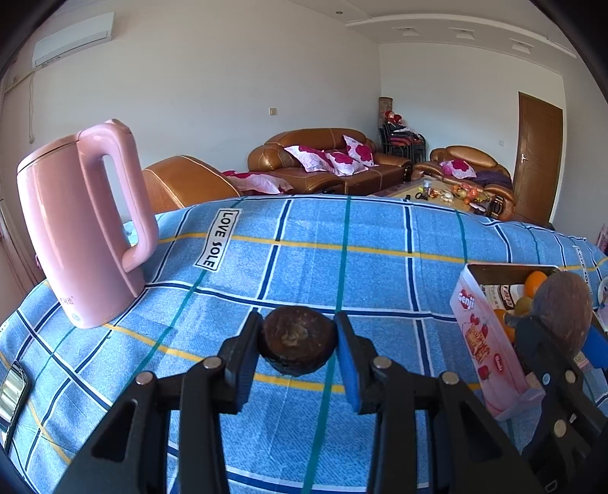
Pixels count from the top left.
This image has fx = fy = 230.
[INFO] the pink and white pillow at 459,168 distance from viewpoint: 2441 mm.
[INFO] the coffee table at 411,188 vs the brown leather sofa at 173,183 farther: The coffee table.
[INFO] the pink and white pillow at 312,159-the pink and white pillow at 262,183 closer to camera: The pink and white pillow at 262,183.
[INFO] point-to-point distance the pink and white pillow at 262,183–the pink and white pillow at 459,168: 2805 mm.
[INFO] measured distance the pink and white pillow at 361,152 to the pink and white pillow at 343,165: 675 mm.
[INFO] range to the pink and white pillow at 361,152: 2661 mm.
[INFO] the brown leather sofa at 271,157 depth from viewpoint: 2139 mm.
